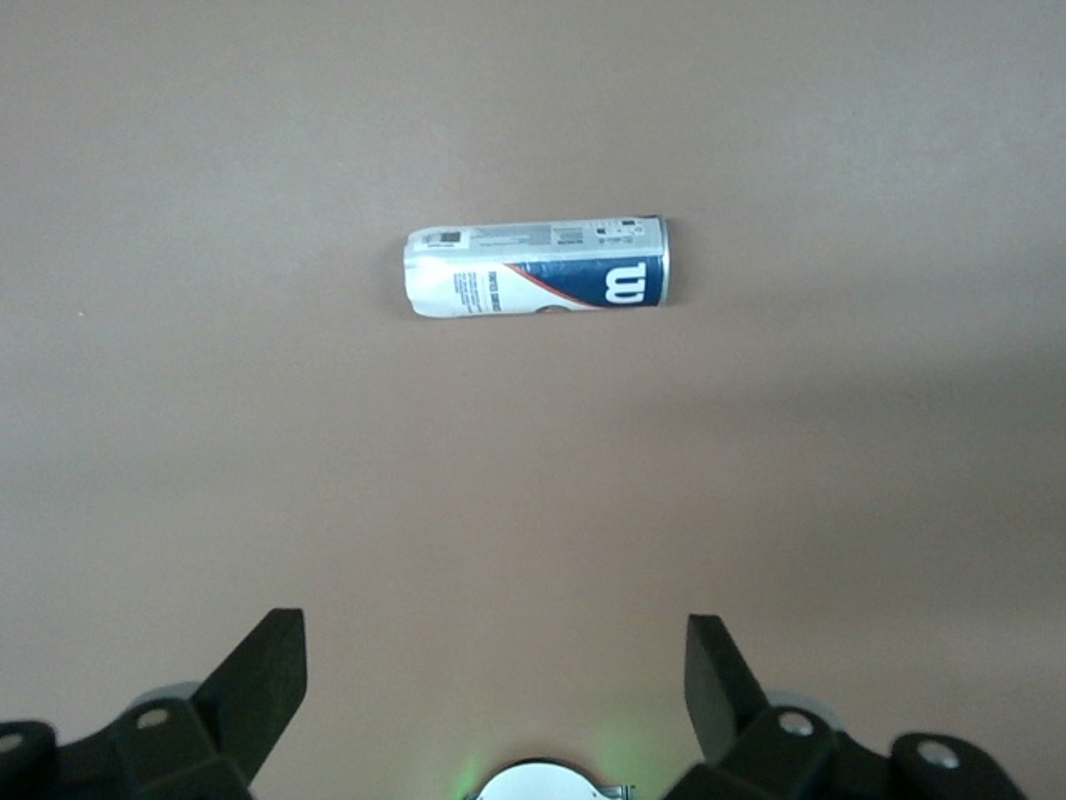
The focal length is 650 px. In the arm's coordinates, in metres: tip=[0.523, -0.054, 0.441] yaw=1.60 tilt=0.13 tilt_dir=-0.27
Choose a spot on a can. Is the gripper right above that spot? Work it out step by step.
Can: at (537, 269)
Where the gripper would land: (545, 372)
Error right in the picture: about -0.003 m
Error up in the picture: about 0.095 m
Picture right, in the arm's axes = (cos(yaw), sin(yaw)) = (cos(1.60), sin(1.60)) = (-0.029, 1.000)
Picture up, in the arm's axes = (-sin(yaw), cos(yaw)) = (-1.000, -0.029)
Move = error right * picture right + error up * picture up = -0.003 * (-0.029, 1.000) + 0.095 * (-1.000, -0.029) = (-0.095, -0.006) m
New position = tip + move = (0.523, -0.054) + (-0.095, -0.006) = (0.428, -0.060) m
Length of the move = sqrt((-0.095)^2 + (-0.006)^2) = 0.095 m
Lined up (within 0.02 m)? 0.095 >= 0.02, so no
